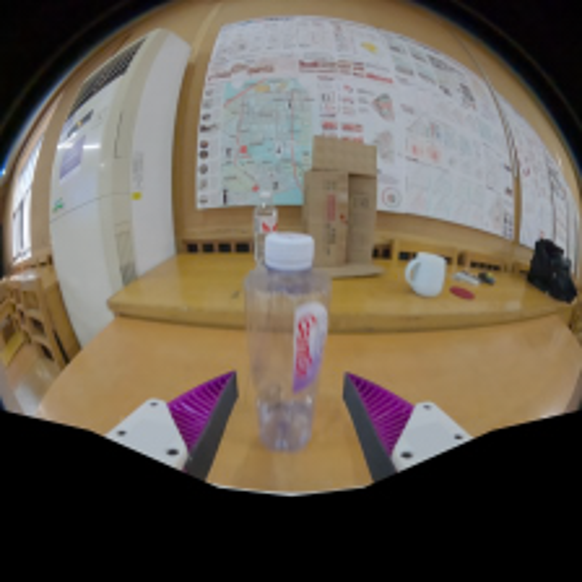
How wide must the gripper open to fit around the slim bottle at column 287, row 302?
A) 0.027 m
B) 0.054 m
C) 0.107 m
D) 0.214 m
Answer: B)
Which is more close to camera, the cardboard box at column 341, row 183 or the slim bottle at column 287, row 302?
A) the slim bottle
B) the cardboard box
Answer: A)
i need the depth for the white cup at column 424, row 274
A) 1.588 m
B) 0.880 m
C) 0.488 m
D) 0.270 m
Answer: C)
